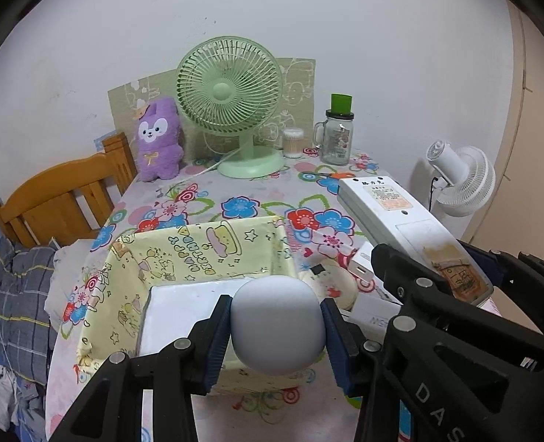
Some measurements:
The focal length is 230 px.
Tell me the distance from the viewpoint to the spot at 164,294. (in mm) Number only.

263

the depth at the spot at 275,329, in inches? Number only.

3.7

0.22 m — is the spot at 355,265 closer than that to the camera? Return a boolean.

False

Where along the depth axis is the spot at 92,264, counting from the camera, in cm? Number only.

31.9

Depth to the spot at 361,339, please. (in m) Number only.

0.074

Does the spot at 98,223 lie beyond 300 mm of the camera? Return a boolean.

True

